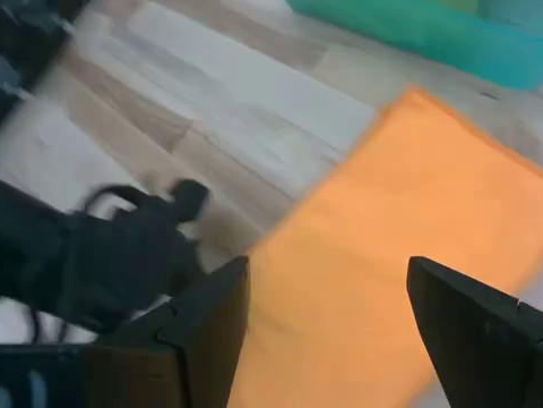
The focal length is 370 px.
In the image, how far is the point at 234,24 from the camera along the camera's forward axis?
383 mm

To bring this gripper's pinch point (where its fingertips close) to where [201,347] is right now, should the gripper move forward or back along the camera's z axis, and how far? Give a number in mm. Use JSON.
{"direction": "back", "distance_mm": 41}

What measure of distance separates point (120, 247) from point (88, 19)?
0.416m

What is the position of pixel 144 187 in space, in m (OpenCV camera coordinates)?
(-0.128, -0.016, 0.378)

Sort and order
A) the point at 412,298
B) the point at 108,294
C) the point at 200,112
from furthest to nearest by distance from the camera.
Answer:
the point at 200,112, the point at 108,294, the point at 412,298

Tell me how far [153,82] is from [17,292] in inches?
11.29

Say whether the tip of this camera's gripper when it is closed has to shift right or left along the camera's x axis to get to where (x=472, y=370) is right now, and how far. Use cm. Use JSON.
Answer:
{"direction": "right", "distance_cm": 2.4}

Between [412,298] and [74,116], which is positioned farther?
[74,116]

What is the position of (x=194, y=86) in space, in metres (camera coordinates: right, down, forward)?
(-0.079, -0.121, 0.385)

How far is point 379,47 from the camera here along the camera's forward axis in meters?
0.305

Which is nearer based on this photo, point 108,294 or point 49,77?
point 108,294

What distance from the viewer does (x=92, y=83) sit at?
461mm

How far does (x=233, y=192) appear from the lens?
0.330m

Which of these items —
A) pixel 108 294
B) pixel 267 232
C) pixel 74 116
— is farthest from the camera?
pixel 74 116

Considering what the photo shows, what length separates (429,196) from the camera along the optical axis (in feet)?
0.819

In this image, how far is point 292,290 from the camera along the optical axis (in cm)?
26.7

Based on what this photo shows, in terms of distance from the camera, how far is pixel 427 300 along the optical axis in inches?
3.54

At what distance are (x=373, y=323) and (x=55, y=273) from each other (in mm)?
194

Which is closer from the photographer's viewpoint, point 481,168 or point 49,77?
point 481,168

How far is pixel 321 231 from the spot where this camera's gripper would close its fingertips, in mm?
164

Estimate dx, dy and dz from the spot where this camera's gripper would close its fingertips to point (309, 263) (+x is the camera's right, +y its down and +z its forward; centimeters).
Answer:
(1.2, 2.4, 16.0)

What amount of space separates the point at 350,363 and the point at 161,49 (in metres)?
0.379

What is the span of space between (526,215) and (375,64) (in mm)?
166

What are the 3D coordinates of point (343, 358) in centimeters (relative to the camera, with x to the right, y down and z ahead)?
(4.8, 10.3, 24.0)

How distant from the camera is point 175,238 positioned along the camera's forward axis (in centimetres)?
23.4

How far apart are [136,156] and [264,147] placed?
15.0cm

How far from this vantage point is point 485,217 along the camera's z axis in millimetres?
231
